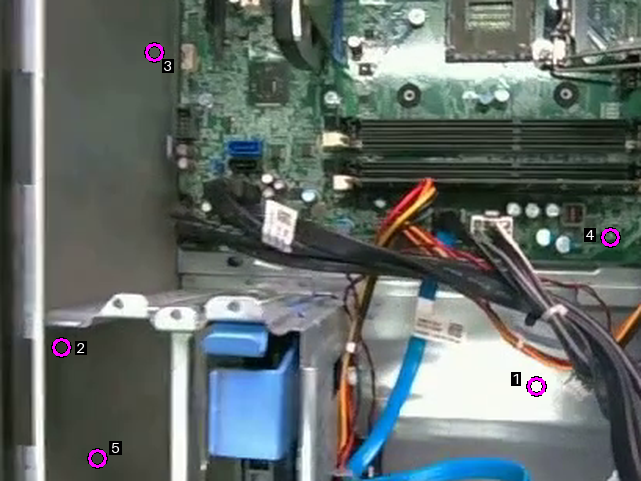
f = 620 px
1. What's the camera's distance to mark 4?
I'd say 296 millimetres.
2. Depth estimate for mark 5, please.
Mark 5 sits about 251 millimetres away.
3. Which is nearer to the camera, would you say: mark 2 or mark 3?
Mark 2 is closer to the camera.
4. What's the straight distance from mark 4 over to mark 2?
About 247 millimetres.
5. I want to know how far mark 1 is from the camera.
317 millimetres or so.
